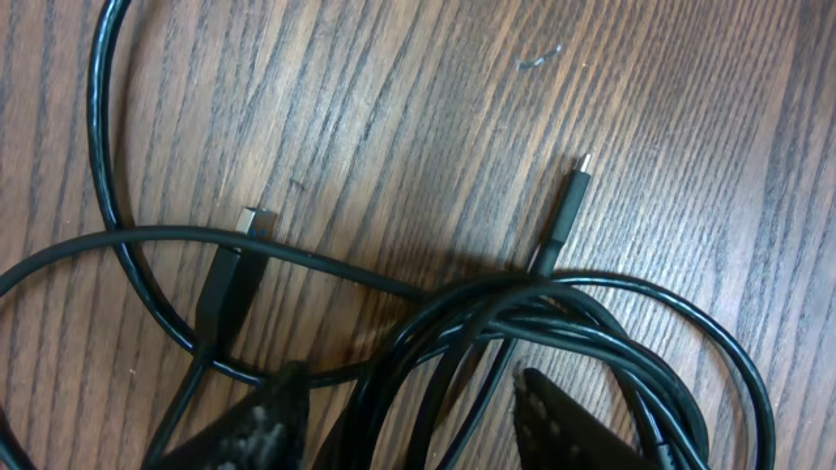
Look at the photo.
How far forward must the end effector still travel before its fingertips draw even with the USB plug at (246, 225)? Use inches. Approx. 1.9 in
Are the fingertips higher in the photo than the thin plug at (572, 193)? No
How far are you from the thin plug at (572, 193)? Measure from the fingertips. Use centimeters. Approx. 8.0 cm
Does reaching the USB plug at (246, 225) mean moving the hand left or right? Left
